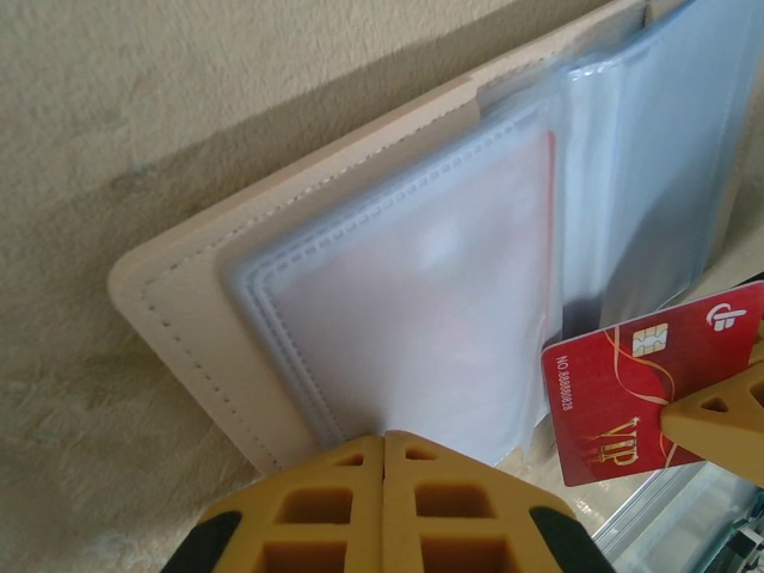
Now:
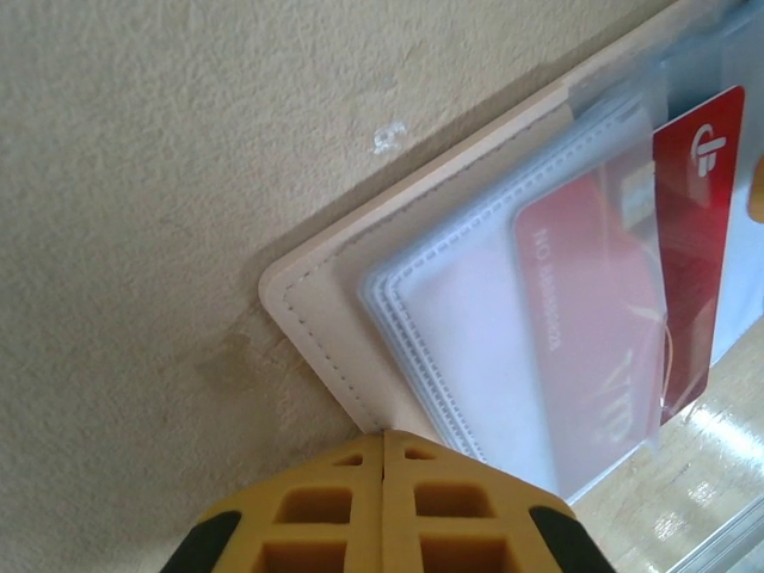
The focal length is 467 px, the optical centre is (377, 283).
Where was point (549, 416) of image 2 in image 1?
hidden
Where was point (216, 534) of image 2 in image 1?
on the gripper
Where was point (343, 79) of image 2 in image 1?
[45, 121]
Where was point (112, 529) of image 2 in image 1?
out of view
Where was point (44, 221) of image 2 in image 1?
out of view
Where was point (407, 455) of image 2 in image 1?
on the gripper
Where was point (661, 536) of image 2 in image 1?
hidden
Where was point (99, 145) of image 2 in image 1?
out of view
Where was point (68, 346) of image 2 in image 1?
out of view
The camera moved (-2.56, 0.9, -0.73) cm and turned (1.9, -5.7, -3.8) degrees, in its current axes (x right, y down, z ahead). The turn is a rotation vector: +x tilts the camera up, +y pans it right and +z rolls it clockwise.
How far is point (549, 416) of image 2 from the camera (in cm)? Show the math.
In image 1: hidden, so can't triangulate
Estimated depth: about 10.4 cm
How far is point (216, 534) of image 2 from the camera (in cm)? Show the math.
In image 1: it moves with the camera, so can't triangulate
Estimated depth: about 5.9 cm
